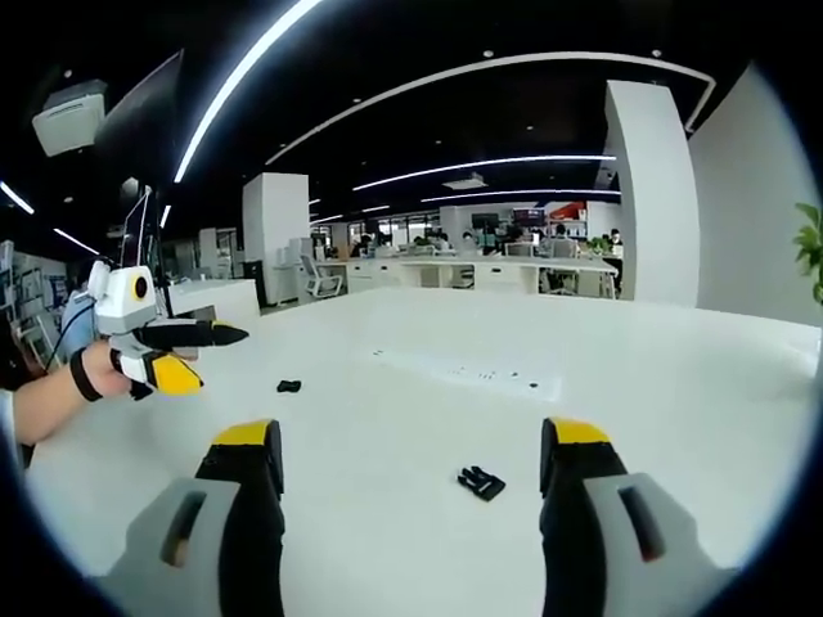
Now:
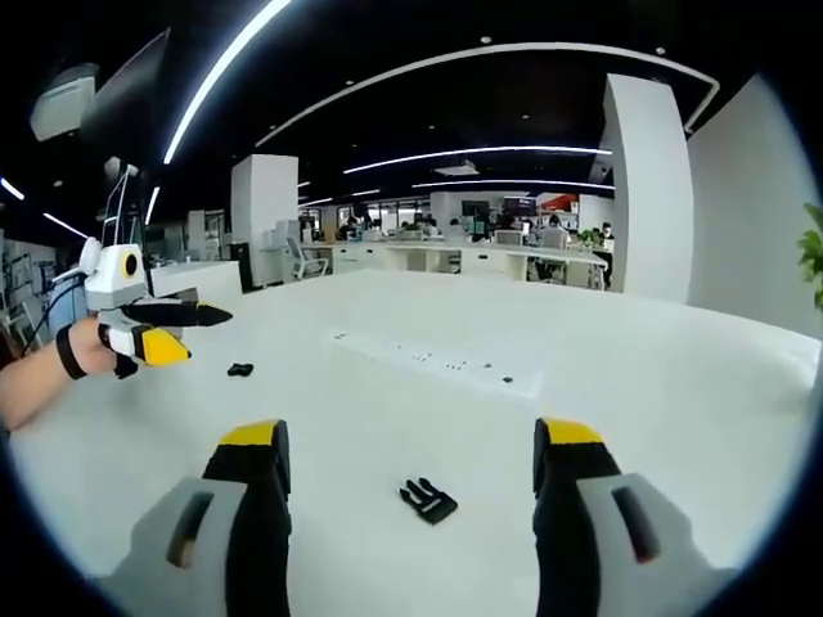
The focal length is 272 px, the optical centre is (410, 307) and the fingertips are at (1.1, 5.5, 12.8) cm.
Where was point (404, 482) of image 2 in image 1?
[460, 471]
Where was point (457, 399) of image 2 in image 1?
[490, 404]
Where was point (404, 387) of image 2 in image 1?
[443, 396]
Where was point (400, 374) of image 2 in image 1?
[437, 385]
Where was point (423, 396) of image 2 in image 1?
[461, 403]
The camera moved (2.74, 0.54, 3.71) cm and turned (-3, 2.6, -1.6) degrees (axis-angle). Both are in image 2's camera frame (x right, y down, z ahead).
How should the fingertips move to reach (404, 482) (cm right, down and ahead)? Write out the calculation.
Same point in image 1: (460, 471)
Lens distortion: too large to triangulate
Depth ≈ 15.0 cm
Right of the camera ≈ -0.4 cm
Down from the camera ≈ 11.4 cm
Offset = (right, down, depth) - fingertips = (-0.4, 11.4, 15.0) - (1.1, 5.5, 12.8) = (-1.5, 5.9, 2.2) cm
Would the fingertips close on that exact spot? no
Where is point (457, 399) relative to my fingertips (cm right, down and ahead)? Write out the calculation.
Same point in image 1: (490, 404)
Lens distortion: too large to triangulate
Depth ≈ 24.7 cm
Right of the camera ≈ 4.5 cm
Down from the camera ≈ 8.8 cm
Offset = (right, down, depth) - fingertips = (4.5, 8.8, 24.7) - (1.1, 5.5, 12.8) = (3.4, 3.3, 11.9) cm
Would the fingertips close on that exact spot? no
